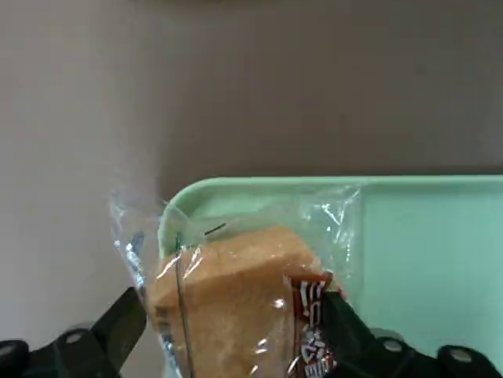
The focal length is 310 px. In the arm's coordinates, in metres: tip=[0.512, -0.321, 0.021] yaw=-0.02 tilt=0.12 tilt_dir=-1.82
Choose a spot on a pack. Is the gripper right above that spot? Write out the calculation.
Pack: pixel (236, 298)
Going straight down, the gripper lands at: (236, 292)
Offset right in the picture ≈ 0.003 m
Offset up in the picture ≈ 0.013 m
Picture right, in the arm's axes = (cos(yaw), sin(yaw)) = (cos(-0.02), sin(-0.02)) = (1.000, -0.020)
Picture up, in the arm's axes = (-sin(yaw), cos(yaw)) = (0.020, 1.000)
Move = offset right × picture right + offset up × picture up = 0.003 × (1.000, -0.020) + 0.013 × (0.020, 1.000) = (0.003, 0.013) m
Target = tip + move = (0.512, -0.321) + (0.003, 0.013) = (0.515, -0.308) m
Length of the move = √(0.003² + 0.013²) = 0.013 m
Lined up (within 0.02 m)? 0.013 < 0.02, so yes
